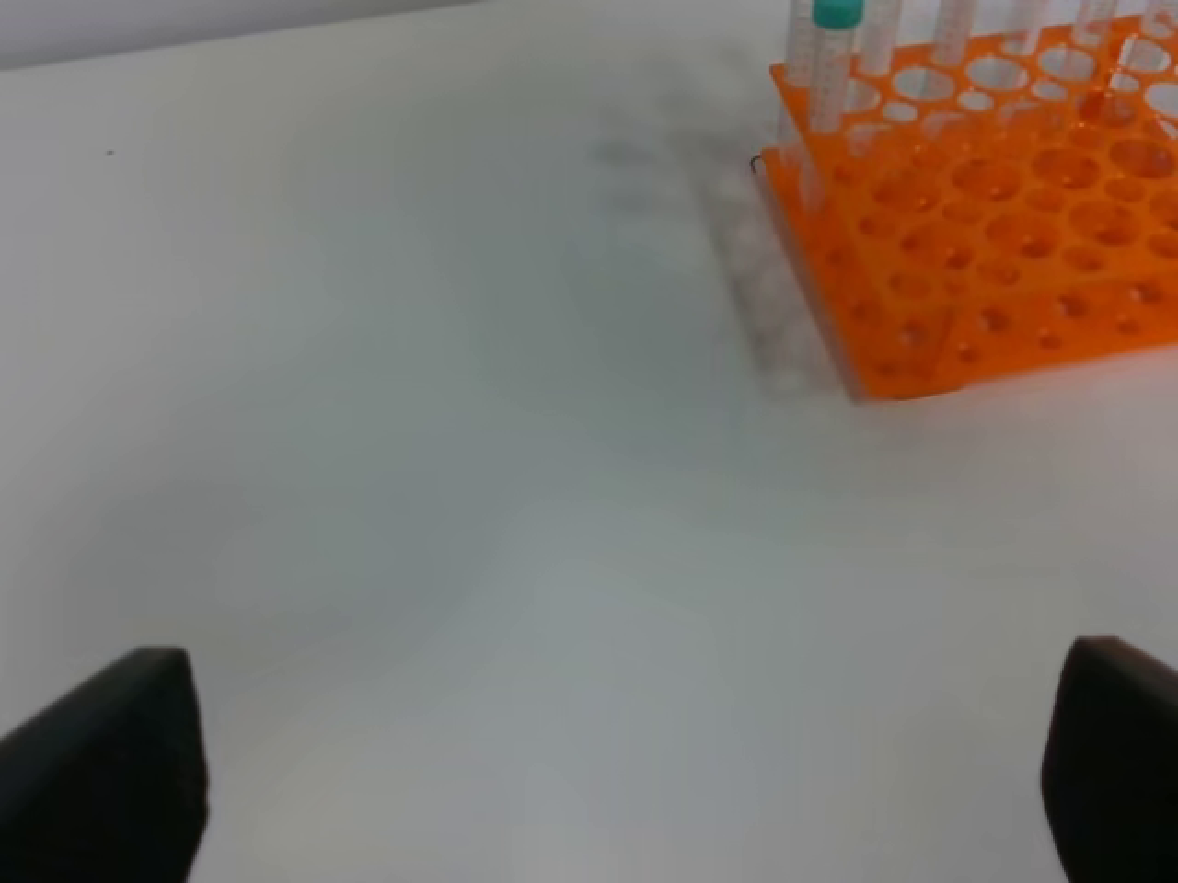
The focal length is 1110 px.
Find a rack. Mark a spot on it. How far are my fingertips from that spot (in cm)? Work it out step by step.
Where the fingertips would meet: at (631, 719), depth ~ 12.4 cm
Rack: at (994, 240), depth ~ 45.4 cm
Forward = object depth - fingertip depth = 45.4 - 12.4 = 33.0 cm
Right of the fingertips ~ 15.6 cm
Down from the fingertips ~ -11.4 cm
Distance = sqrt(forward**2 + right**2 + down**2) = sqrt(33.0**2 + 15.6**2 + (-11.4)**2) = 38.2 cm
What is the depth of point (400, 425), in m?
0.457
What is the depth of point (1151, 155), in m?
0.480
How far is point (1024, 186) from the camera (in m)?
0.468
